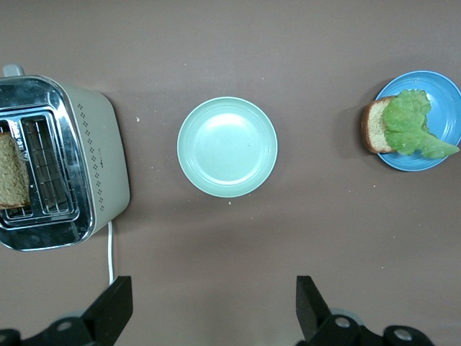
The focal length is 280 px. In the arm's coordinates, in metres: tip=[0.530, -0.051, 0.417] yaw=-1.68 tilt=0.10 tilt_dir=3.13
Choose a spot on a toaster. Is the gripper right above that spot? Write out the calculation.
Toaster: at (63, 126)
Going straight down, the gripper lands at: (225, 168)
Offset right in the picture: about -0.221 m
Offset up in the picture: about 0.091 m
Picture right, in the arm's axes = (cos(yaw), sin(yaw)) = (cos(-1.68), sin(-1.68)) = (-0.109, -0.994)
Picture up, in the arm's axes = (-sin(yaw), cos(yaw)) = (0.994, -0.109)
Move = offset right * picture right + offset up * picture up = -0.221 * (-0.109, -0.994) + 0.091 * (0.994, -0.109) = (0.115, 0.210) m
New position = tip + move = (0.530, -0.051) + (0.115, 0.210) = (0.645, 0.159) m
Length of the move = sqrt(0.115^2 + 0.210^2) = 0.239 m
Lined up (within 0.02 m)? 0.239 >= 0.02, so no
